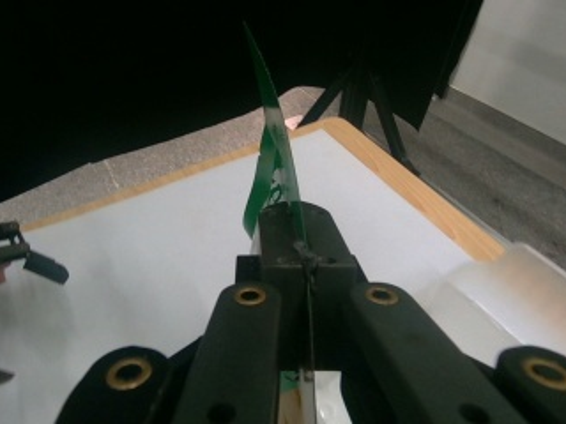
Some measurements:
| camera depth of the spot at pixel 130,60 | 1032 mm |
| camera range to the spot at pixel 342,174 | 535 mm |
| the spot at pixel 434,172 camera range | 1565 mm |
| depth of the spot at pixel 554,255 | 1298 mm |
